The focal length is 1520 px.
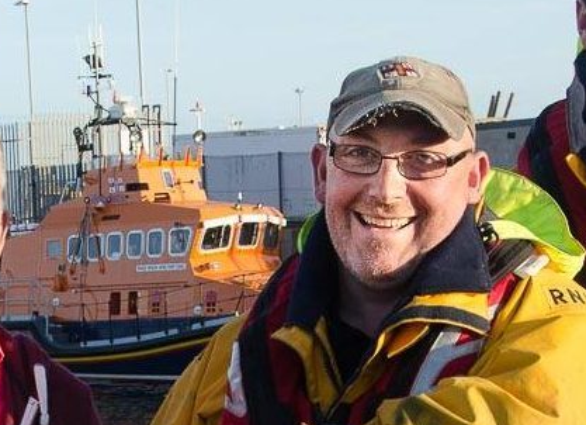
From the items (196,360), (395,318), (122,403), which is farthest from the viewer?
(122,403)

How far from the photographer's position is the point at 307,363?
274 centimetres

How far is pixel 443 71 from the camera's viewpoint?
2753 mm

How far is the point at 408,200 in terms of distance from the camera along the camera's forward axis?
8.84 feet

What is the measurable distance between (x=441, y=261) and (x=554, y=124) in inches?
39.6

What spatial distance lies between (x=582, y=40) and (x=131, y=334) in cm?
2345

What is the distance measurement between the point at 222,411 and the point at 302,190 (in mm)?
39610

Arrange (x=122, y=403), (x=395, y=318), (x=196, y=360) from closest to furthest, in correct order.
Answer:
(x=395, y=318) → (x=196, y=360) → (x=122, y=403)

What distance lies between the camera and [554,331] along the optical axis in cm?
250

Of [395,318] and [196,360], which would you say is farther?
[196,360]

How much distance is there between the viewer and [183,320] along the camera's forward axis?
26.0 metres

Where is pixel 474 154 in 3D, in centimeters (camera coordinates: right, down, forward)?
(33, -11, 279)

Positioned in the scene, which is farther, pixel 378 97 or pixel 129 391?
pixel 129 391

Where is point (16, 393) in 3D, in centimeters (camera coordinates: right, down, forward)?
(-51, 33, 282)

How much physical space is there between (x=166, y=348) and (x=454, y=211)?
76.1ft

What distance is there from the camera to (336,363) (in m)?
2.78

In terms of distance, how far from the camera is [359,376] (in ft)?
8.75

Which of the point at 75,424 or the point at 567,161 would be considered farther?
the point at 567,161

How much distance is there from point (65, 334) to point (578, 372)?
25505 mm

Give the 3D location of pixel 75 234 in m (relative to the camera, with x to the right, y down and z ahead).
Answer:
(-3.94, 0.40, 27.71)

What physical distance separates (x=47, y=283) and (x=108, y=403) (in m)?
3.40

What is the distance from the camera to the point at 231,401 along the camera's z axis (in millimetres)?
2798

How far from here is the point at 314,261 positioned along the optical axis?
9.37ft
